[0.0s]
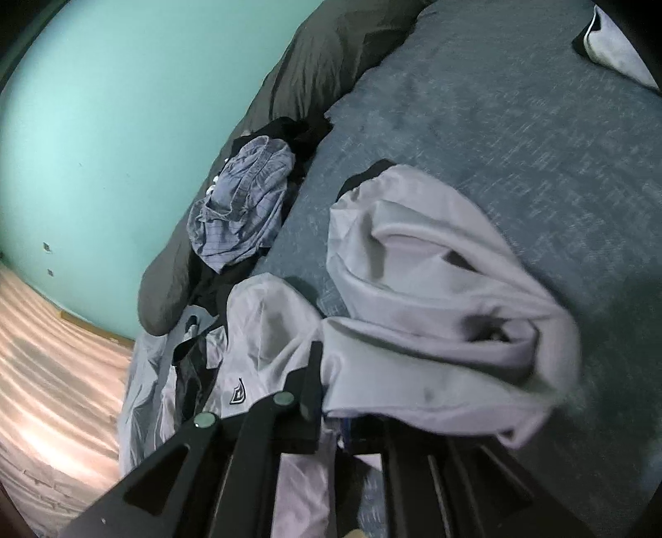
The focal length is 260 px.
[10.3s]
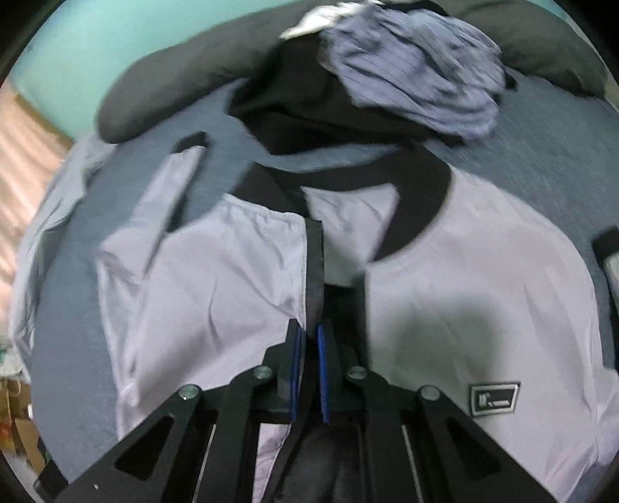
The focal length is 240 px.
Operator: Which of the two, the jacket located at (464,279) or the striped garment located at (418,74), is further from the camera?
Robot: the striped garment
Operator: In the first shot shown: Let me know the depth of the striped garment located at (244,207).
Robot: 48.4cm
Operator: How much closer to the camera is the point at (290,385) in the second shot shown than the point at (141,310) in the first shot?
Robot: 100.0cm
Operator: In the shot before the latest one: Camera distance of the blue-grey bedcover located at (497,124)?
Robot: 15.2cm
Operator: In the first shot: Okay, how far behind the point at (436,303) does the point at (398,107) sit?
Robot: 21.0cm
